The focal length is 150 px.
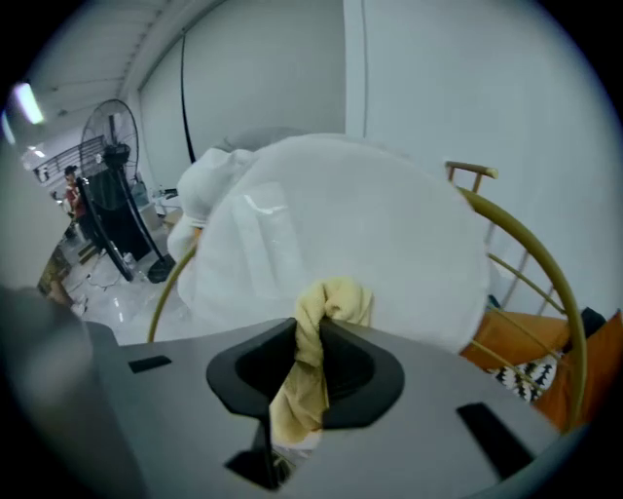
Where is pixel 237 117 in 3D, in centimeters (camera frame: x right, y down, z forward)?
(-59.6, -102.5, 86.8)

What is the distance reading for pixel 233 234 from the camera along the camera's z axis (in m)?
0.143

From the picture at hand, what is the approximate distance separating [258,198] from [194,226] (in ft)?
1.277

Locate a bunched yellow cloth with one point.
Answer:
(328, 303)

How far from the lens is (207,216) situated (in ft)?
1.173

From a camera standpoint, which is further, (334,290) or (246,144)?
(246,144)

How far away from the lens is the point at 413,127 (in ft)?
1.567

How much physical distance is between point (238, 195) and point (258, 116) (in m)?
1.166

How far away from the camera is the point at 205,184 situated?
0.277 meters

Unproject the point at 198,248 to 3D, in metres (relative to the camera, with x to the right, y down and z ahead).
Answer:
(-0.149, 0.002, 0.165)

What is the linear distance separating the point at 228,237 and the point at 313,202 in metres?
0.098

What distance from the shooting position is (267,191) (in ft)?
0.426

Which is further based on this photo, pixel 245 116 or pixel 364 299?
pixel 245 116

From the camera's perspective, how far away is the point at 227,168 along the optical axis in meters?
0.255

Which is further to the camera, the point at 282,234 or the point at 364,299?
the point at 282,234

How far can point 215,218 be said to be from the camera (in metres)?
0.147

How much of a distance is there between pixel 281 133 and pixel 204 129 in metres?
1.523

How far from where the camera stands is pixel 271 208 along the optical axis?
0.131m
